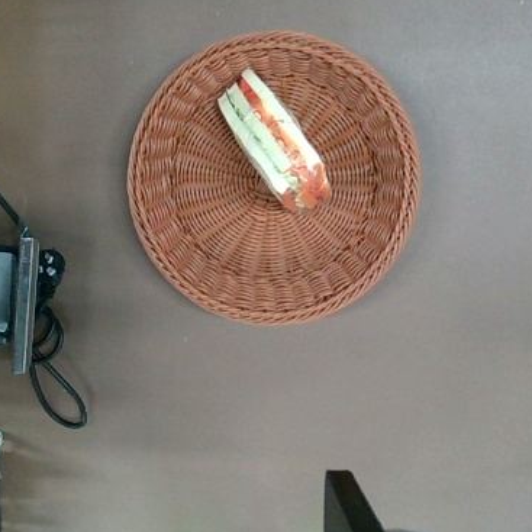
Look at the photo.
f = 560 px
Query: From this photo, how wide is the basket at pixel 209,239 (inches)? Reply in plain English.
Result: The real width of the basket at pixel 209,239 is roughly 11.5 in.
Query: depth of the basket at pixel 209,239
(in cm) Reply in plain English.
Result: In this image, the depth of the basket at pixel 209,239 is roughly 62.5 cm.
